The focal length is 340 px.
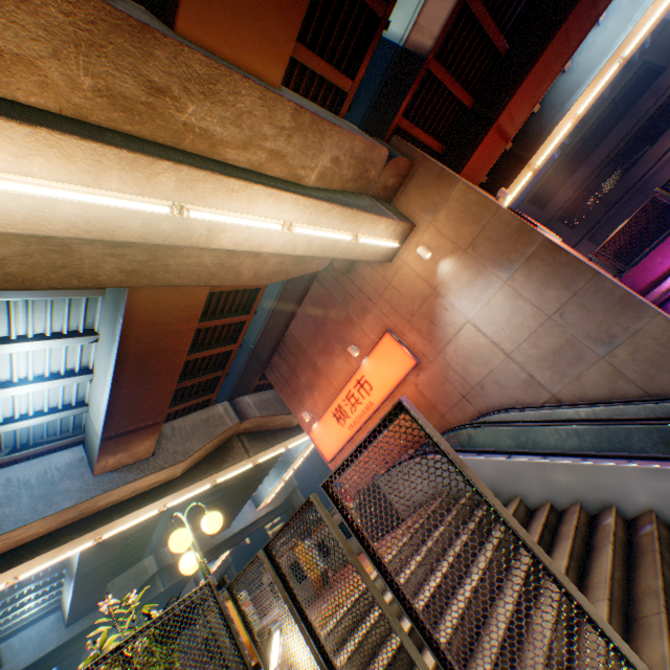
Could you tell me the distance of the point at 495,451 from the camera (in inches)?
249

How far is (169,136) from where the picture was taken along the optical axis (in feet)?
18.0

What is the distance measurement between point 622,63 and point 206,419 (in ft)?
83.2

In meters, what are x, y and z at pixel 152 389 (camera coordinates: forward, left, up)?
(11.16, 6.09, -1.83)

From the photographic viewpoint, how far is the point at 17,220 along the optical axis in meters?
4.52

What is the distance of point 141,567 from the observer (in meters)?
28.4

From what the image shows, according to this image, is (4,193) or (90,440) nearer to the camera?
(4,193)

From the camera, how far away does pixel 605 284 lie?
8.14 metres

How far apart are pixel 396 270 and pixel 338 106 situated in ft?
17.3

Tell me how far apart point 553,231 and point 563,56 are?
20.5 meters

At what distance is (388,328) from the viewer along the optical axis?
40.4 feet

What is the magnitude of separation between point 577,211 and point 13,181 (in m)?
36.2

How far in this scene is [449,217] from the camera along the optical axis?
10.4 m

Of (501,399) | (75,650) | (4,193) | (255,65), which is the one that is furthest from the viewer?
(75,650)

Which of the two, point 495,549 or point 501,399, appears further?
point 501,399

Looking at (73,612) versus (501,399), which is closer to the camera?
(501,399)

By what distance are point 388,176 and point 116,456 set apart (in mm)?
14101

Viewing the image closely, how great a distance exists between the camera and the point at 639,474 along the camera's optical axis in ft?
15.6

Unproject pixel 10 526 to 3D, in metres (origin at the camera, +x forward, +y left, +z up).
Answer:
(10.55, 10.20, -6.02)

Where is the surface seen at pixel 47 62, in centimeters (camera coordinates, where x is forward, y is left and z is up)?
(411, 353, 335)

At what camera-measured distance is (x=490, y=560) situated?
454 centimetres

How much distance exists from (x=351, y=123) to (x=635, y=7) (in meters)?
12.7

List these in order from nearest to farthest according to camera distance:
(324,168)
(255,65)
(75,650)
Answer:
(255,65) → (324,168) → (75,650)
